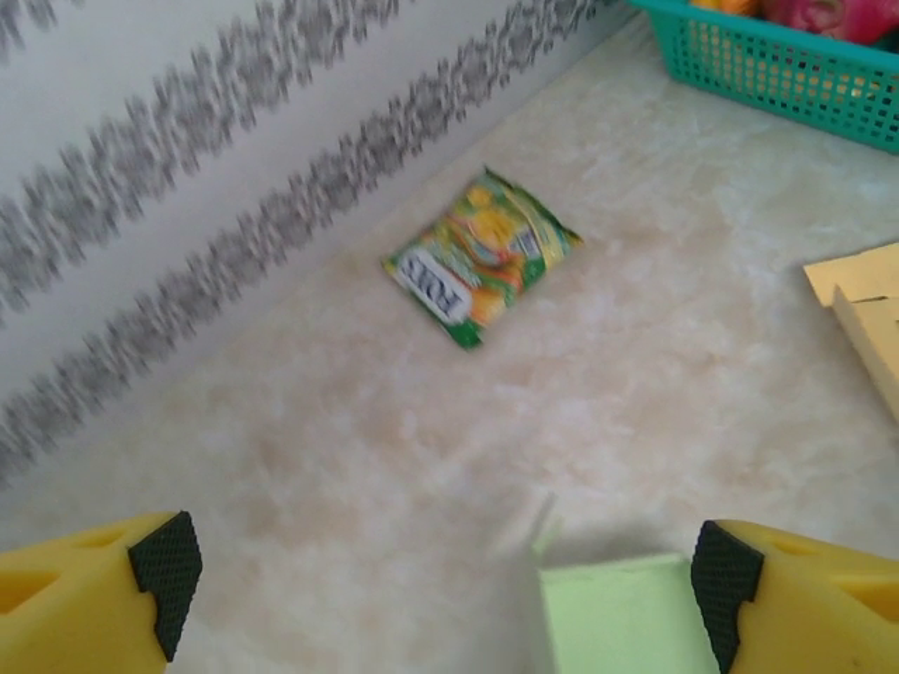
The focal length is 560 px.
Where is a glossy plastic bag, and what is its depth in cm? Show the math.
Pixel: (481, 257)
Opposite edges: (425, 307), (536, 200)
Span in the image = √((536 − 425)² + (307 − 200)²) = 154 px
Real span ≈ 14.3 cm
Depth = focal length × real span / span in the image = 560 × 14.3 / 154 = 52.0 cm
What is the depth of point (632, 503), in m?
0.39
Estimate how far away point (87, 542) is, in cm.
7.8
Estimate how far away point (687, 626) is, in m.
0.35
